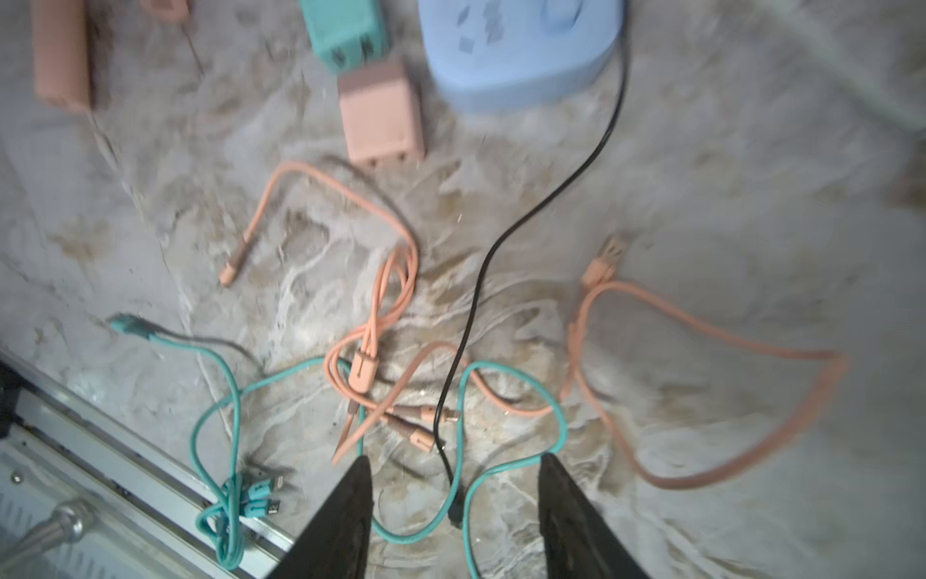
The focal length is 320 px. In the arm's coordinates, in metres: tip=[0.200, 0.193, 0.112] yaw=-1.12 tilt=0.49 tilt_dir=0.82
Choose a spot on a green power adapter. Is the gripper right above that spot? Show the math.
Green power adapter: at (345, 25)
Spot straight below the gripper: (489, 377)
Gap right in the image ≈ -0.077 m
Gap up in the image ≈ 0.181 m
Image right, in the arm's axes = (cos(yaw), sin(yaw)) = (cos(-1.12), sin(-1.12)) = (0.436, -0.900)
Image up, in the arm's axes = (-sin(yaw), cos(yaw)) = (0.900, 0.436)
Move = gap right * image right + gap up * image up = -0.077 * (0.436, -0.900) + 0.181 * (0.900, 0.436) = (0.129, 0.148) m
New position = tip + move = (0.200, 0.193) + (0.129, 0.148) = (0.329, 0.341) m
Distance to move = sqrt(0.129^2 + 0.148^2) = 0.196 m
Lined up (within 0.02 m)? 0.196 >= 0.02, so no
